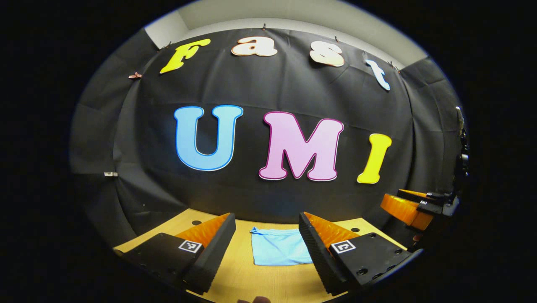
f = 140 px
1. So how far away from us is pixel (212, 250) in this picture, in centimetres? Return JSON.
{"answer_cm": 5.9}
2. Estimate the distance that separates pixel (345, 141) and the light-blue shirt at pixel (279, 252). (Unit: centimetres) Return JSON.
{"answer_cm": 60.7}
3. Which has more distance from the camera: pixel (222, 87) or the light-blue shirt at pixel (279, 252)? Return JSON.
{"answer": "pixel (222, 87)"}
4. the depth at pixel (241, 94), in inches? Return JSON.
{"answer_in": 20.4}
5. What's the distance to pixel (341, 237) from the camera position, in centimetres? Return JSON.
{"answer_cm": 6.8}
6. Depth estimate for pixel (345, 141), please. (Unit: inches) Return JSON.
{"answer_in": 21.3}
